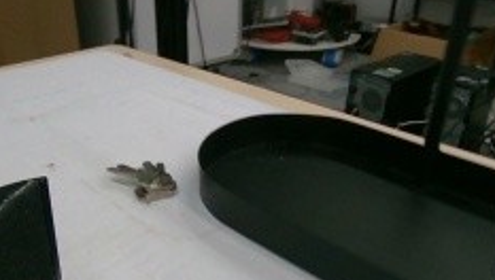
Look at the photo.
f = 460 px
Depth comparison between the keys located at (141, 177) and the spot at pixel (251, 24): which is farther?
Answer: The spot at pixel (251, 24)
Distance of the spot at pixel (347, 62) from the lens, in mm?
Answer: 3130 millimeters
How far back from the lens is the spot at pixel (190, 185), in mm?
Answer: 357 millimeters
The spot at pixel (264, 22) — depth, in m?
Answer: 3.141 meters
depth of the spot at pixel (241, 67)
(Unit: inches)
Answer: 118.5 inches
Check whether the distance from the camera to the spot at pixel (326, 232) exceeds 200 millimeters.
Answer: Yes
